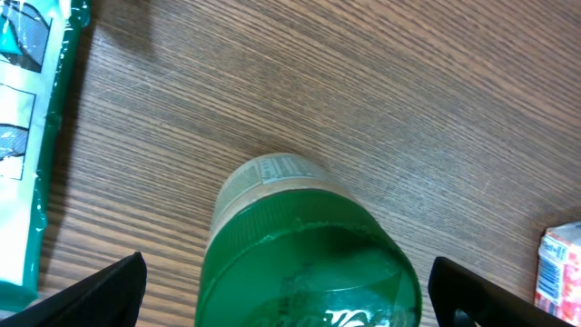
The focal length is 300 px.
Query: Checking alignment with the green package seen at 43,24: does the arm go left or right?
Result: Looks like left.
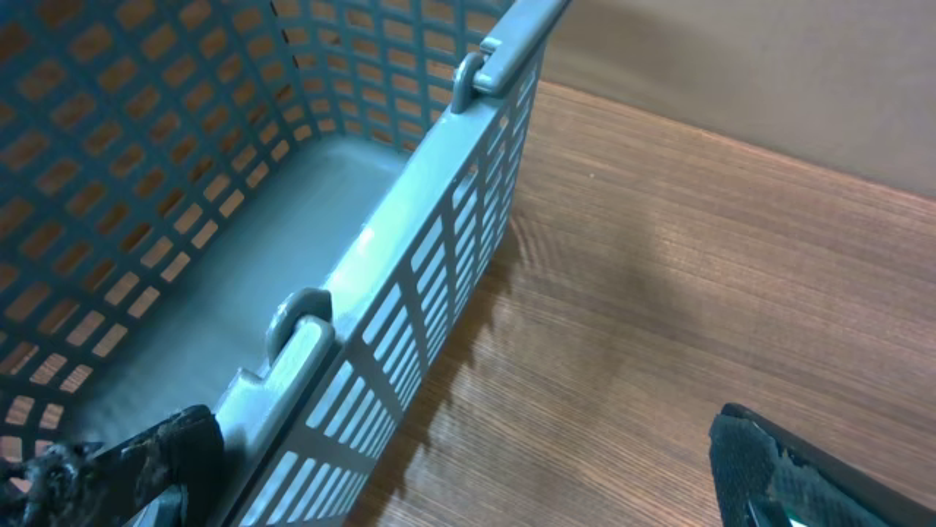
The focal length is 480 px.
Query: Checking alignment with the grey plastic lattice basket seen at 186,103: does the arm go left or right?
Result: Looks like left.
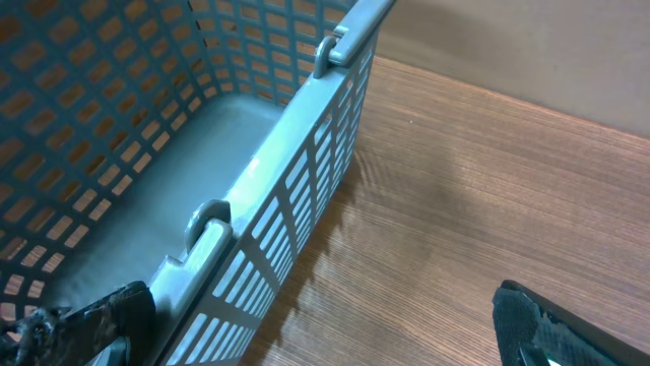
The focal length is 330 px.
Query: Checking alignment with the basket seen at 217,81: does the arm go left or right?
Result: Looks like left.
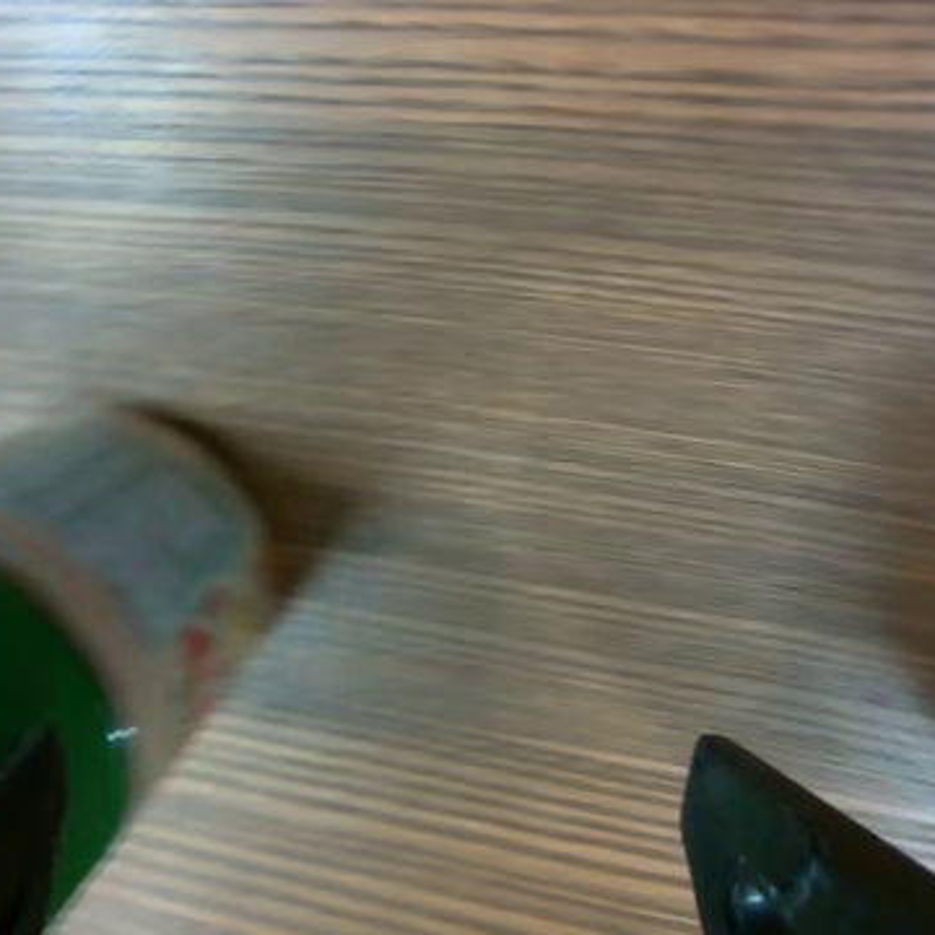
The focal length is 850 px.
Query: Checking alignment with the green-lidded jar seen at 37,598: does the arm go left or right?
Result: Looks like left.
